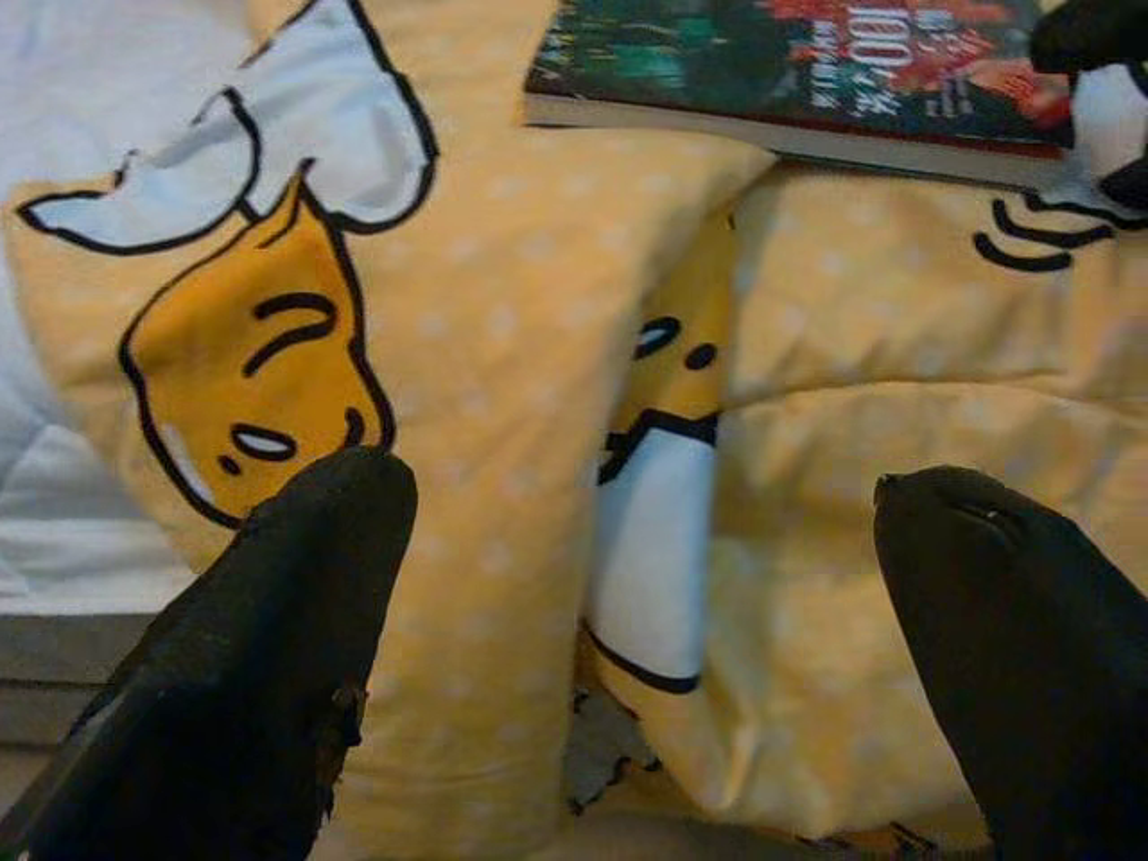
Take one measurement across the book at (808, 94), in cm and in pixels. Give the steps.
Actual size ≈ 20.4 cm
Endpoints: (526, 94), (1069, 94)
Size in the image = 1069 - 526 = 543 px
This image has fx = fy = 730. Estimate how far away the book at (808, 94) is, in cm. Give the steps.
Depth = focal length · actual size / size in the image = 730 · 20.4 / 543 = 27.4 cm
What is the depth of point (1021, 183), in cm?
26.9
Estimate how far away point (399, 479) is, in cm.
10.0
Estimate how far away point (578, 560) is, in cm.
23.8
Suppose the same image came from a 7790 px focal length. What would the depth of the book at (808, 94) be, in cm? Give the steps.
Depth = focal length · actual size / size in the image = 7790 · 20.4 / 543 = 292.7 cm
